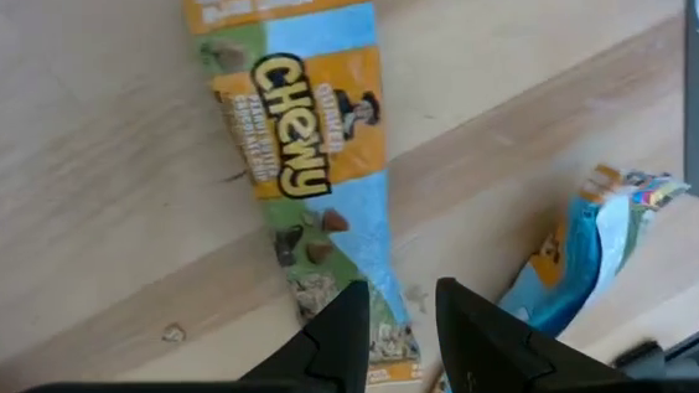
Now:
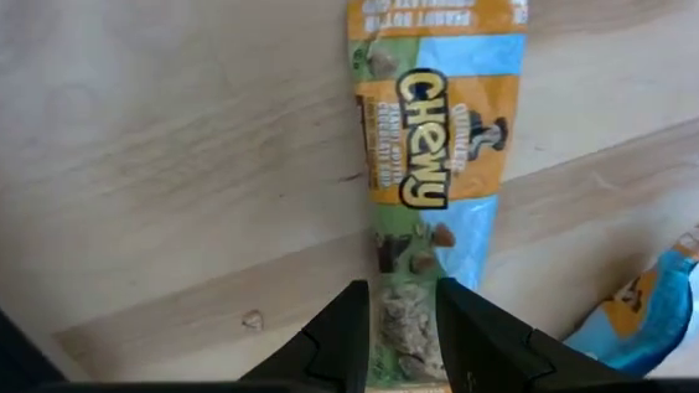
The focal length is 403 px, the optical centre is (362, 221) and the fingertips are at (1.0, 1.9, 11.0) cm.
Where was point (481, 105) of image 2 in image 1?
[345, 83]
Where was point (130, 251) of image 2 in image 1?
[22, 286]
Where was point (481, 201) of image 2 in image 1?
[367, 179]
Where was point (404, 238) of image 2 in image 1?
[295, 229]
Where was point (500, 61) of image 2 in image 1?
[353, 34]
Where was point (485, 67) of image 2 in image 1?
[339, 43]
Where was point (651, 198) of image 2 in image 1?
[558, 147]
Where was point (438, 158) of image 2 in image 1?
[311, 143]
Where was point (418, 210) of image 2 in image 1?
[302, 199]
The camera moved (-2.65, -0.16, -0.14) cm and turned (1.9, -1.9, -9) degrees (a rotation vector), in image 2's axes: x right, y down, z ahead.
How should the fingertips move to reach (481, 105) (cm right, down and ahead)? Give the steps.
Same point in image 1: (345, 83)
Lens distortion: small
Corrected for the turn = (345, 83) rotated by (-1.9, 1.9, 9) degrees = (379, 98)
Shift in x = 379 - 481 = -102 px
Pixels from centre = 379 - 362 = 17 px
Depth = (focal length * move right - pixels from centre * move ahead) / shift = (403 * (-2.65) - 17 * (-0.14)) / (-102) = (-1067.95 - (-2.38)) / (-102) = -1065.57 / (-102) = 10.4 cm
Right of the camera = (x - centre x) * depth / focal length = (481 - 362) * 10.4 / 403 = 3.1 cm
Down from the camera = (y - centre y) * depth / focal length = (105 - 221) * 10.4 / 403 = -3.0 cm
From the fingertips = (right, down, depth) - fingertips = (3.1, -3.0, 10.4) - (1.0, 1.9, 11.0) = (2.1, -4.9, -0.6) cm
Between the fingers? no
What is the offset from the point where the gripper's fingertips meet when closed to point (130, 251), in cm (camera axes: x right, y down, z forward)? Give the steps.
Same point in image 1: (22, 286)
Lens distortion: small
Corrected for the turn = (22, 286) rotated by (-1.9, 1.9, 9) degrees = (36, 246)
Shift in x = 36 - 130 = -94 px
Pixels from centre = 36 - 362 = -326 px
Depth = (focal length * move right - pixels from centre * move ahead) / shift = (403 * (-2.65) - (-326) * (-0.14)) / (-94) = (-1067.95 - 45.64) / (-94) = -1113.59 / (-94) = 11.8 cm
Right of the camera = (x - centre x) * depth / focal length = (130 - 362) * 11.8 / 403 = -6.8 cm
Down from the camera = (y - centre y) * depth / focal length = (251 - 221) * 11.8 / 403 = 0.9 cm
From the fingertips = (right, down, depth) - fingertips = (-6.8, 0.9, 11.8) - (1.0, 1.9, 11.0) = (-7.8, -1.0, 0.8) cm
Between the fingers? no
